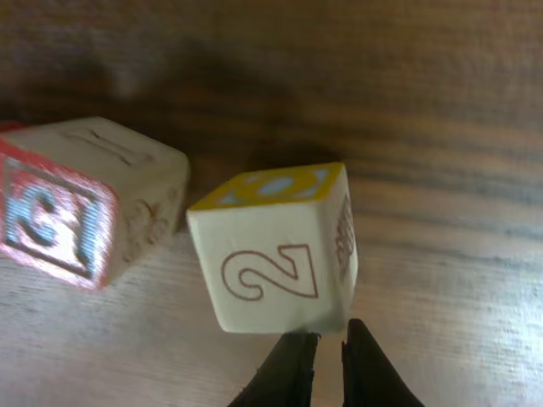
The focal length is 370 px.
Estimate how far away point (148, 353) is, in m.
0.134
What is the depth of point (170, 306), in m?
0.125
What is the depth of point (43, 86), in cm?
10.5
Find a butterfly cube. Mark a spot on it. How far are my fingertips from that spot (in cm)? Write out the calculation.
Where the fingertips would meet: pixel (325, 337), depth ≈ 9.5 cm
Butterfly cube: pixel (88, 180), depth ≈ 7.7 cm
Ahead = object depth − fingertip depth = 7.7 − 9.5 = -1.8 cm
Right of the fingertips ≈ -5.0 cm
Down from the fingertips ≈ -3.9 cm
Distance = √(ahead² + right² + down²) = √((-1.8)² + (-5.0)² + (-3.9)²) = 6.6 cm
